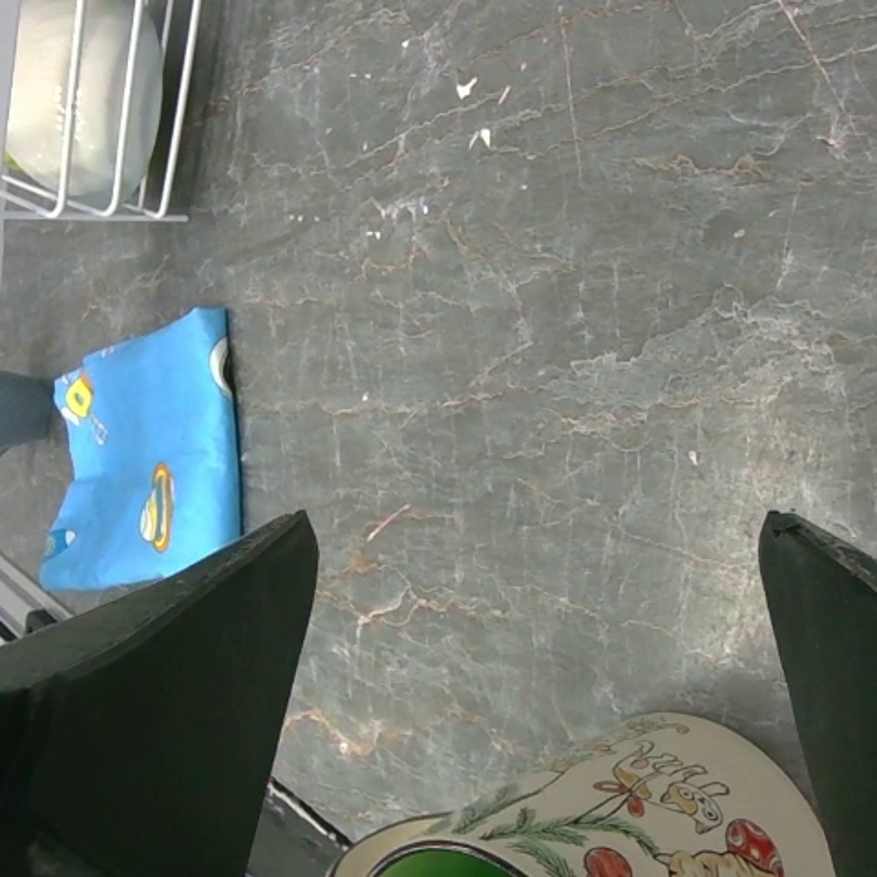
tool tip to the white bowl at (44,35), distance please
[mm] A rough figure will do.
roughly 413 mm
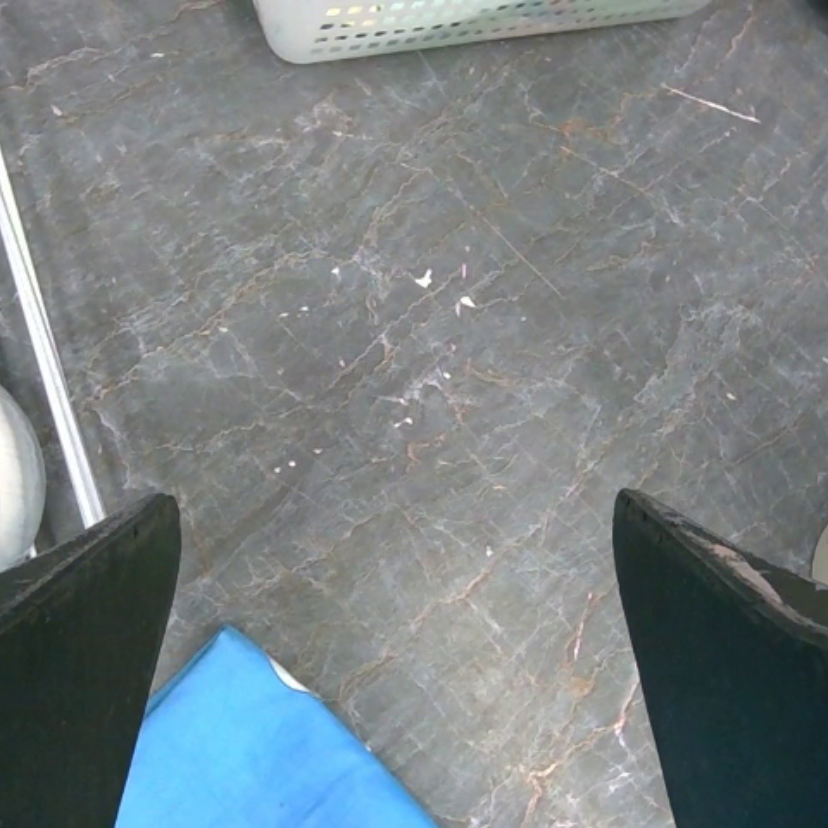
tool tip to the blue cloth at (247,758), distance please
[mm] A rough figure will do.
roughly 206 mm
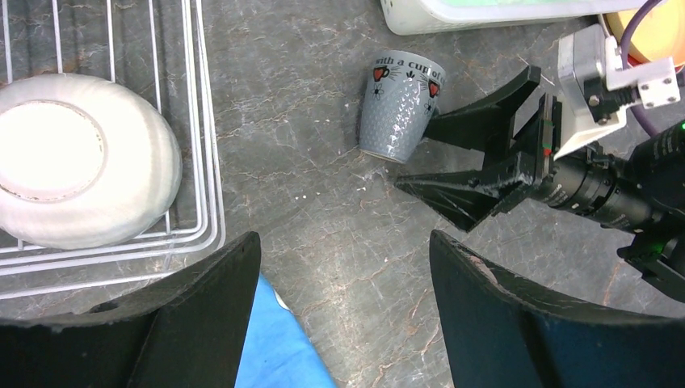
tool tip to the white bowl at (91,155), distance please
[mm] A rough figure will do.
roughly 150 mm
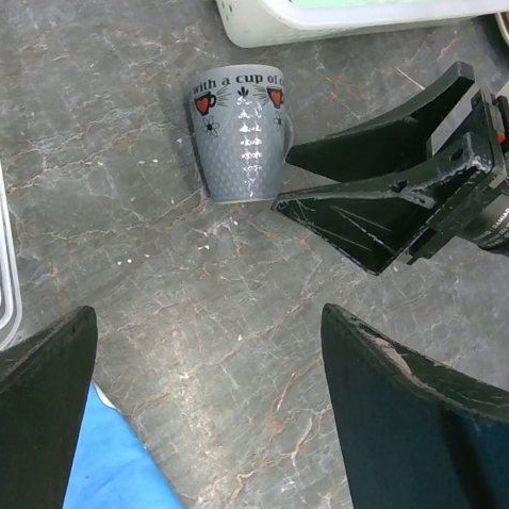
tool tip to the grey printed mug, distance please
[mm] A rough figure will do.
roughly 194 mm
